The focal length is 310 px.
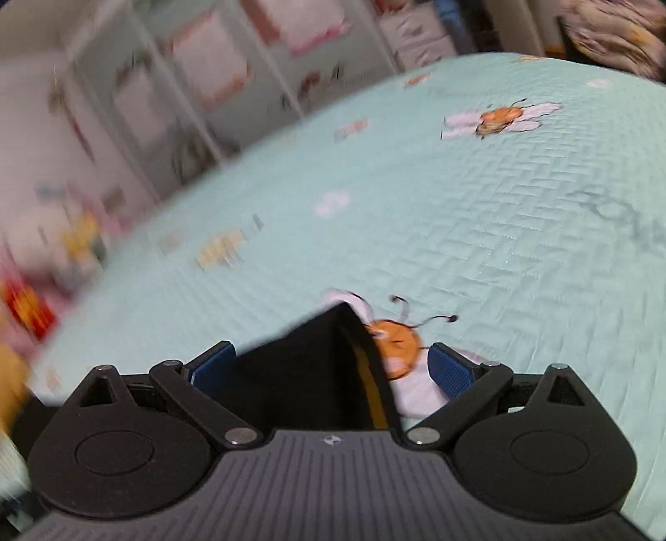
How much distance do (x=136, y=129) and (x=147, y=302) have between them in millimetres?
2202

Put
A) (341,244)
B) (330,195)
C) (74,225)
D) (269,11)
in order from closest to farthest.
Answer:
(341,244) → (330,195) → (74,225) → (269,11)

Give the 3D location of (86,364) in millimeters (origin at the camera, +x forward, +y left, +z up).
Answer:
(508, 562, -210)

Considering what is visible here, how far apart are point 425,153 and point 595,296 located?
0.32 meters

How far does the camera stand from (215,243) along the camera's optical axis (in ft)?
1.85

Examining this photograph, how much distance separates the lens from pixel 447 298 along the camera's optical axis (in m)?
0.21

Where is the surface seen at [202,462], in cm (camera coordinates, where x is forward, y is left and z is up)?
(5.0, 2.7, -3.9)

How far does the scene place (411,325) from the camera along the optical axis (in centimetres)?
20.8

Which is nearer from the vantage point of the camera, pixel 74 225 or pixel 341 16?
pixel 74 225

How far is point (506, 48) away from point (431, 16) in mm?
1125

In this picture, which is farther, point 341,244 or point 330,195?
point 330,195

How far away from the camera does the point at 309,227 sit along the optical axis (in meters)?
0.41

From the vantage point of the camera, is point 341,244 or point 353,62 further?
point 353,62

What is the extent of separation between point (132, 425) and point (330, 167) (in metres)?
0.54

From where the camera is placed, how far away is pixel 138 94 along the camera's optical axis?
5.751 ft

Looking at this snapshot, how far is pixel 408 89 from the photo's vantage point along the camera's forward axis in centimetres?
77.1

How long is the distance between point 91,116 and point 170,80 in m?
0.81

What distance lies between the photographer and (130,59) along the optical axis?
155.4cm

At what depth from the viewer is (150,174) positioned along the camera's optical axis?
85.25 inches

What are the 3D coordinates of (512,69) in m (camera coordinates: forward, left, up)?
(0.525, -0.417, 0.476)

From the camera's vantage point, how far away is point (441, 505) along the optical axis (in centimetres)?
4.3

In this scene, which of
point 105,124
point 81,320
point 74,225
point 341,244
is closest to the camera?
point 341,244

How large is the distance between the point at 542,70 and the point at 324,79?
166.1 centimetres
